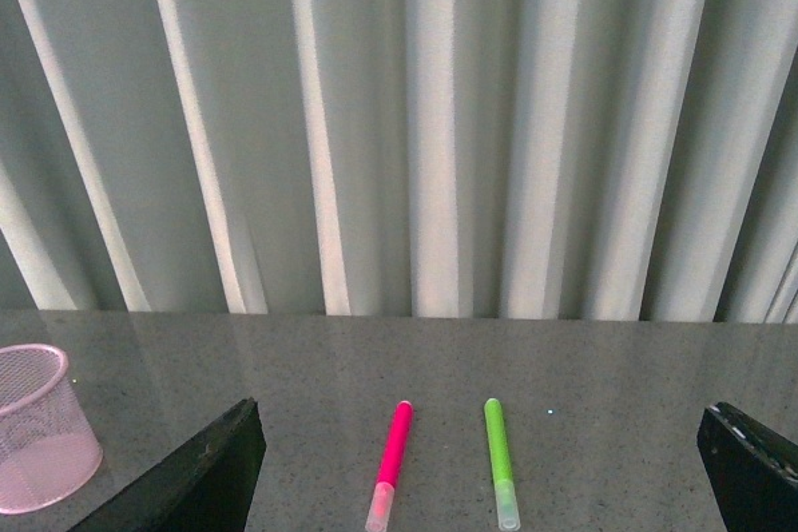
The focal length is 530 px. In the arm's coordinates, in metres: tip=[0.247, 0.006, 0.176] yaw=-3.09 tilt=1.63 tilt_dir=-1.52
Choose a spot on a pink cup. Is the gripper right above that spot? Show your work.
Pink cup: pixel (48, 445)
Going straight down, the gripper lands: below the picture
Gap right in the picture ≈ -0.296 m
Gap up in the picture ≈ 0.221 m
Picture right, in the arm's axes = (cos(yaw), sin(yaw)) = (cos(-3.09), sin(-3.09)) = (-0.999, -0.052)
Picture up, in the arm's axes = (-sin(yaw), cos(yaw)) = (0.052, -0.999)
Move = gap right · picture right + gap up · picture up = -0.296 · (-0.999, -0.052) + 0.221 · (0.052, -0.999) = (0.307, -0.205) m
New position = tip + move = (0.247, 0.006) + (0.307, -0.205) = (0.554, -0.199) m
Distance to move = √(0.307² + (-0.205)²) = 0.369 m
Lined up (within 0.02 m)? 0.369 ≥ 0.02, so no
